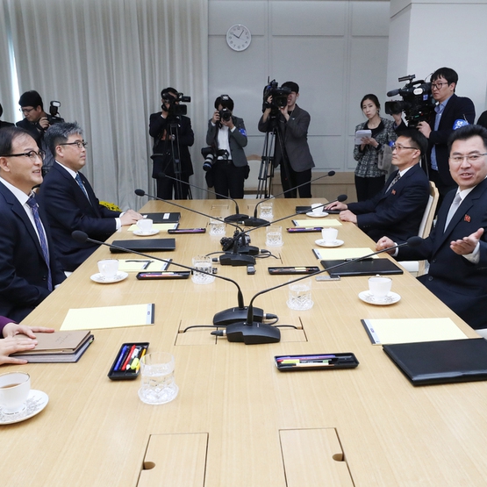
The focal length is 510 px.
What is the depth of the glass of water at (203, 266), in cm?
202.1
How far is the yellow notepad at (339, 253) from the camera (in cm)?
238.3
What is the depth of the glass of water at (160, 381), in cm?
115.5
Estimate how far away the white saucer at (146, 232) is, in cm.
285.5
